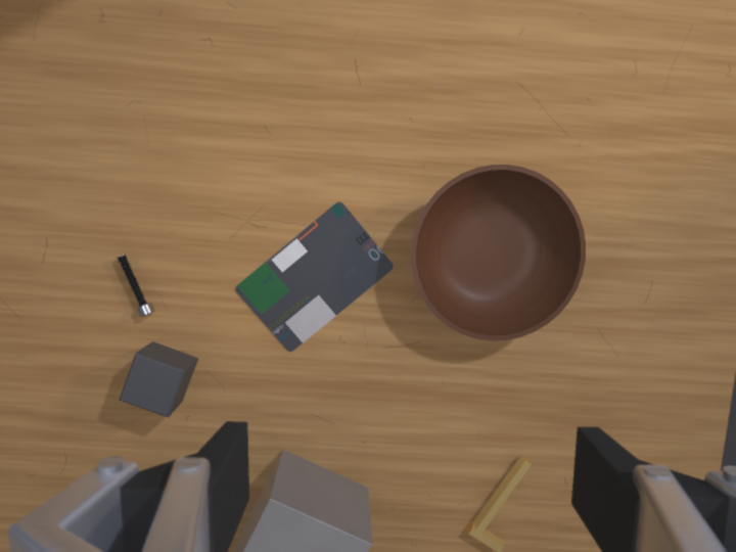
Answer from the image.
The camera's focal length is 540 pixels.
**Could you tell me how far apart the hex key at <495, 505> and the bolt at <135, 286> really are?**
266 mm

**What's the depth to the hex key at <495, 505>?**
350 mm

**For this image, is the bowl at <498, 253> less than 700 mm away from the camera? Reply YES or NO.**
YES

